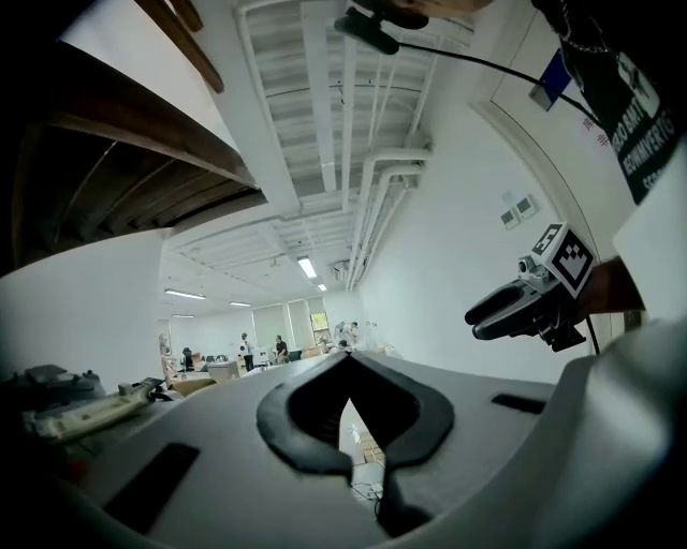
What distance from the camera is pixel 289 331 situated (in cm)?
507.5

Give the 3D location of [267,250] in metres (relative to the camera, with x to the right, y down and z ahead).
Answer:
(-1.399, -0.397, 2.748)

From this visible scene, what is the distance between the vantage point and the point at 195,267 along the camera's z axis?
232.2cm

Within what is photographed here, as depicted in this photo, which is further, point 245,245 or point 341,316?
point 341,316

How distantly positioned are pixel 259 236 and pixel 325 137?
1.865m

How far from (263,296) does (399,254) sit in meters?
4.553

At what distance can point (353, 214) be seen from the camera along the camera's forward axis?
7.518 feet

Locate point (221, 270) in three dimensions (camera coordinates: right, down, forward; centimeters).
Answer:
(-260.7, -3.1, 293.0)

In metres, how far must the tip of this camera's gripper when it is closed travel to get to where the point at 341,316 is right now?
5.364

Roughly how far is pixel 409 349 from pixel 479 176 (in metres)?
2.431

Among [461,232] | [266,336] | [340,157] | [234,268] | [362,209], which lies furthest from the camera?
[266,336]

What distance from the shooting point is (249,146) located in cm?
79.5

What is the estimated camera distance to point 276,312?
5.235 meters

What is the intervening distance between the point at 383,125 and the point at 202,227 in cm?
200.0

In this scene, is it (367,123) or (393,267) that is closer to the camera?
(367,123)

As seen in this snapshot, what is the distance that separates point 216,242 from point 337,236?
199.8 cm

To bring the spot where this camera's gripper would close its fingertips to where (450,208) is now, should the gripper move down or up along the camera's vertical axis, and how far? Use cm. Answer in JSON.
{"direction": "up", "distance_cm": 53.9}

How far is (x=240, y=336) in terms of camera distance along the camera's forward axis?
4.593 metres

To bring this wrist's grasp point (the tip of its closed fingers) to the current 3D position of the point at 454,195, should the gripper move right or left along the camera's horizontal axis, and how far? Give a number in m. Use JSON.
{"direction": "right", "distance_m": 0.782}

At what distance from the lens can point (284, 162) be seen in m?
1.007

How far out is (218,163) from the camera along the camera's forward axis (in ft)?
1.918

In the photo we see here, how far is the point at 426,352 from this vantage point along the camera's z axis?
71.14 inches

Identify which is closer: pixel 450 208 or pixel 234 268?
pixel 450 208

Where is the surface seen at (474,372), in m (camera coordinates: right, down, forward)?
(1.101, 0.855, 1.015)

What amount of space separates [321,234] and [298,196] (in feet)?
3.941

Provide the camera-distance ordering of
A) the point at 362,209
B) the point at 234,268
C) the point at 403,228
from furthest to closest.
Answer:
the point at 234,268
the point at 403,228
the point at 362,209

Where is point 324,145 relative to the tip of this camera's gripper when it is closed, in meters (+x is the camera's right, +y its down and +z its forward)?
(-0.144, -0.906, 0.803)
